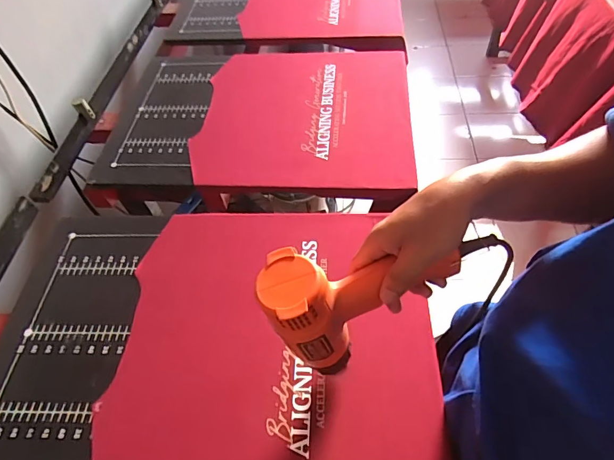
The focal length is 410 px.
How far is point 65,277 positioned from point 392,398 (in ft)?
1.673

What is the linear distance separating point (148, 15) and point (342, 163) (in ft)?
2.754

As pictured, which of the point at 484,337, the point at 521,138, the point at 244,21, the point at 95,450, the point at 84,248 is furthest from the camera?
the point at 521,138

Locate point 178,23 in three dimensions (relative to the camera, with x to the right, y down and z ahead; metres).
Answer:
(-0.389, -0.628, 1.193)

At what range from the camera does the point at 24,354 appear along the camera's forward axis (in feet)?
1.912

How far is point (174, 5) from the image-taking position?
3.868 feet

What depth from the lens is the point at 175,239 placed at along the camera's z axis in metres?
0.672

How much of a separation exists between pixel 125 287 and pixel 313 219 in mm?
305

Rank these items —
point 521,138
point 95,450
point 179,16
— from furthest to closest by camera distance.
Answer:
point 521,138, point 179,16, point 95,450

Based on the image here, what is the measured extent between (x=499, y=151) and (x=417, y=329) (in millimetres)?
1923

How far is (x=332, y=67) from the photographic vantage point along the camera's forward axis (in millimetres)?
908

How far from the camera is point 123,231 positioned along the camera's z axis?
27.07 inches

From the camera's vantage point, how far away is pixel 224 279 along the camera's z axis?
62.6 centimetres

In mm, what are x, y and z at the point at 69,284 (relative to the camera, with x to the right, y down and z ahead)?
(-360, 79, 637)

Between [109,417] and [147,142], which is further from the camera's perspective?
[147,142]

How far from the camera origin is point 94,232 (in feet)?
2.269

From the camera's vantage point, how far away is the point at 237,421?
518 millimetres

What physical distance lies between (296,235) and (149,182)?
0.301 m

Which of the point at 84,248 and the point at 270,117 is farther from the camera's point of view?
the point at 270,117

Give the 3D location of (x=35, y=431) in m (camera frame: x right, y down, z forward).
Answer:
(-0.333, 0.245, 0.531)

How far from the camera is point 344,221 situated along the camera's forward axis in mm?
662

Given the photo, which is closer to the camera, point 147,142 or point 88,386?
point 88,386

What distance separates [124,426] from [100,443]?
0.031m
